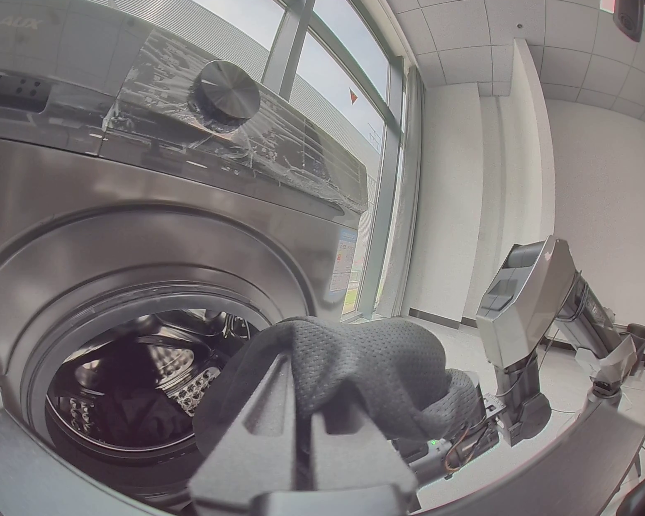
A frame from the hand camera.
The spot at (233, 135) and the spot at (398, 283): which of them is farther from the lens? Use a full sentence.
Answer:
Of the spot at (233, 135) and the spot at (398, 283), the more remote from the camera is the spot at (398, 283).
camera to the spot at (356, 48) distance pls
Give it in millimeters. No need to be exact. Use a full sentence.
Answer:
The spot at (356, 48) is at a depth of 1315 millimeters.
Depth reading at the spot at (341, 244), in millimeters? No need to be exact. Use a full sentence.
Answer:
By my estimate, the spot at (341, 244) is 346 millimeters from the camera.
Checking: how far is the spot at (198, 123) from my camera right now, in millimeters? No need to be exact. Use a full sentence.
Answer:
Along the camera's viewing axis, the spot at (198, 123) is 126 millimeters out.
Which has the larger distance to the camera, the spot at (139, 381) or the spot at (373, 248)? Use a full sentence.
Answer:
Between the spot at (139, 381) and the spot at (373, 248), the more distant from the lens is the spot at (373, 248).
